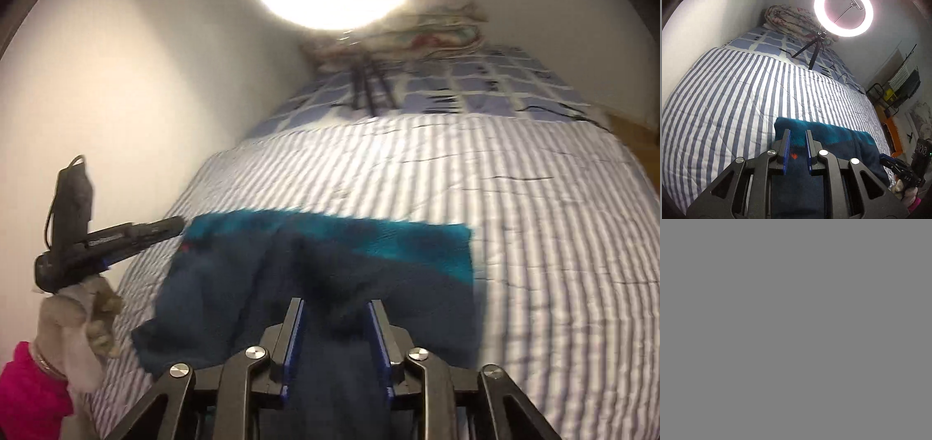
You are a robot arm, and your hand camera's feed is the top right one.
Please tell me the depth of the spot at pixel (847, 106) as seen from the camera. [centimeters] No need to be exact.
Around 41 cm.
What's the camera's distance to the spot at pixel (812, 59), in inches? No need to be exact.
That's 18 in.
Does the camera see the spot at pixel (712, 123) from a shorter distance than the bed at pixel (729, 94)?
Yes.
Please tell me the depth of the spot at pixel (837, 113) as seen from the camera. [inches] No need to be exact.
Around 13 in.
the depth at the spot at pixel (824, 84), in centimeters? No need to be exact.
The camera is 44 cm from the spot at pixel (824, 84).
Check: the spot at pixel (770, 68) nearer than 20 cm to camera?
No.
